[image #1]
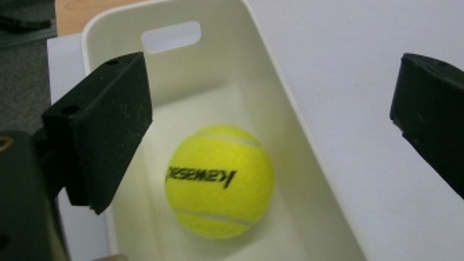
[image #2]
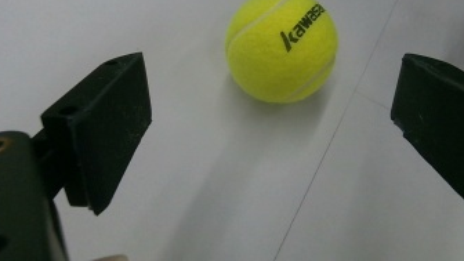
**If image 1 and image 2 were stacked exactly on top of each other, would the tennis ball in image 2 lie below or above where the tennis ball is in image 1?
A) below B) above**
B)

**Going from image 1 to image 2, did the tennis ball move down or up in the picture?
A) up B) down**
A)

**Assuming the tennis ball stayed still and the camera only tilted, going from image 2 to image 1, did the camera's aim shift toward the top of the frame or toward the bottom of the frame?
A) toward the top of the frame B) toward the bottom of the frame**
A)

